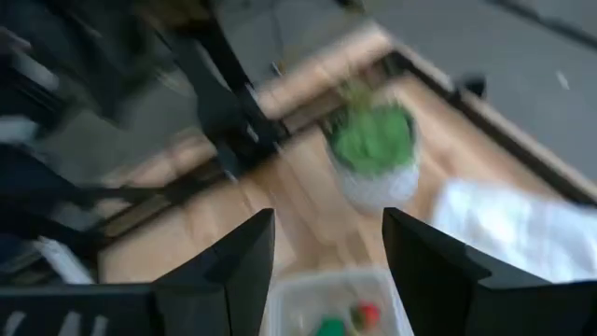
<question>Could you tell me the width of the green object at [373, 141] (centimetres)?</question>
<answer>Looks like 9.6 centimeters.</answer>
